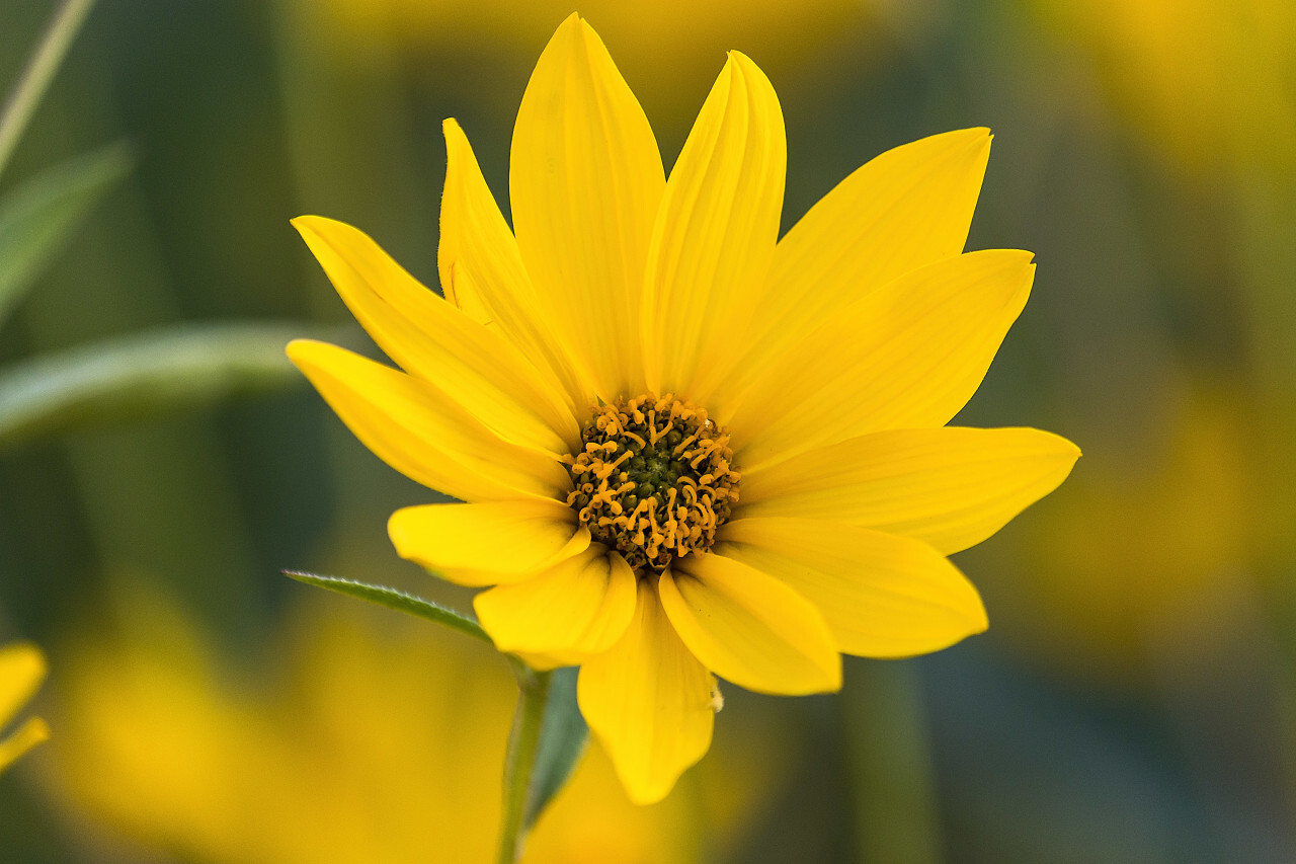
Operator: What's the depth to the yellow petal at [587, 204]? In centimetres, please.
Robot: roughly 16.0 cm
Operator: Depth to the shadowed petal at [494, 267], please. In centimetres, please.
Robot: roughly 15.8 cm
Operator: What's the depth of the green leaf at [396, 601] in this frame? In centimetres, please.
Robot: roughly 13.5 cm
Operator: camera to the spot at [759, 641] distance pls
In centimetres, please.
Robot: roughly 14.9 cm
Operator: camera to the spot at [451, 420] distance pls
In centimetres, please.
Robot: roughly 15.1 cm
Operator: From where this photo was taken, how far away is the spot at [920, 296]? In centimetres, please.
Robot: roughly 15.6 cm
